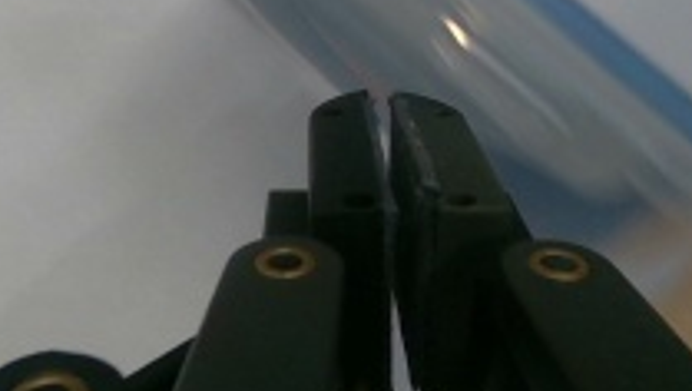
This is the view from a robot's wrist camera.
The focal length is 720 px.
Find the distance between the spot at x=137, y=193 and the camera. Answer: 14.3 cm or so.
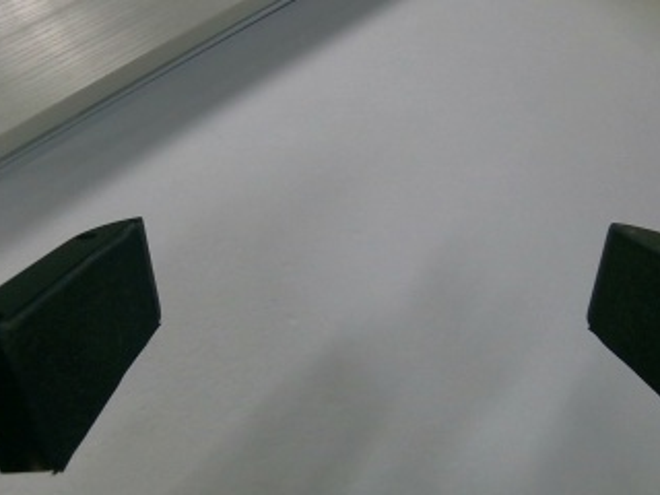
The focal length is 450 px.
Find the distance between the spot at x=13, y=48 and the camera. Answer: 22.4 cm or so.
